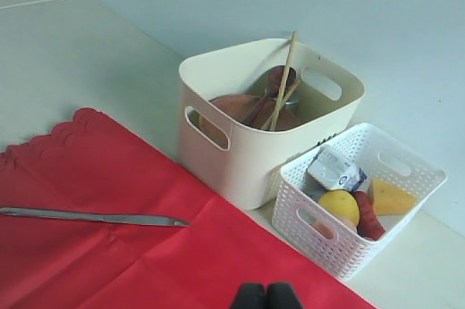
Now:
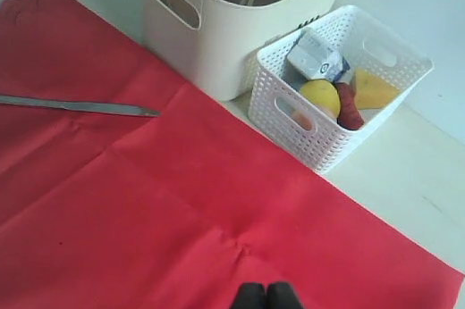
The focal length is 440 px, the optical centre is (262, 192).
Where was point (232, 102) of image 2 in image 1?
[256, 211]
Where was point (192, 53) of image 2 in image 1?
[221, 169]
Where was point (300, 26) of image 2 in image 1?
[318, 143]
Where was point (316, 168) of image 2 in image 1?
[338, 275]
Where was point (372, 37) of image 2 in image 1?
[386, 150]
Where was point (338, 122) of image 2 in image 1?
[358, 232]
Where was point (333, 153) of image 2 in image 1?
[355, 261]
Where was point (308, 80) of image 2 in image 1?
[327, 191]
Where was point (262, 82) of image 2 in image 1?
[285, 194]
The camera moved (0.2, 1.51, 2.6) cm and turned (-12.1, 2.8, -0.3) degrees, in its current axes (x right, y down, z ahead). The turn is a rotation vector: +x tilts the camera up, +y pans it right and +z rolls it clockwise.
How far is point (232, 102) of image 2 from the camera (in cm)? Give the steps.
Same point in image 1: (256, 211)
Lens distortion: small
Without the rotation = (256, 211) rotated by (12.1, -2.8, 0.3) degrees = (234, 117)
Disparity in y = 117 - 102 = 15 px
Pixels from centre = 117 - 192 = -75 px
Depth = (focal length · move down - pixels from centre · move ahead) / disparity = (440 · 1.51 - (-75) · 2.6) / 15 = (664.4 - (-195)) / 15 = 859.4 / 15 = 57.3 cm
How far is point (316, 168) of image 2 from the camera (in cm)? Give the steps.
Same point in image 1: (338, 275)
Lens distortion: small
Without the rotation = (338, 275) rotated by (12.1, -2.8, 0.3) degrees = (315, 181)
Disparity in y = 181 - 168 = 13 px
Pixels from centre = 181 - 192 = -11 px
Depth = (focal length · move down - pixels from centre · move ahead) / disparity = (440 · 1.51 - (-11) · 2.6) / 13 = (664.4 - (-28.6)) / 13 = 693 / 13 = 53.3 cm
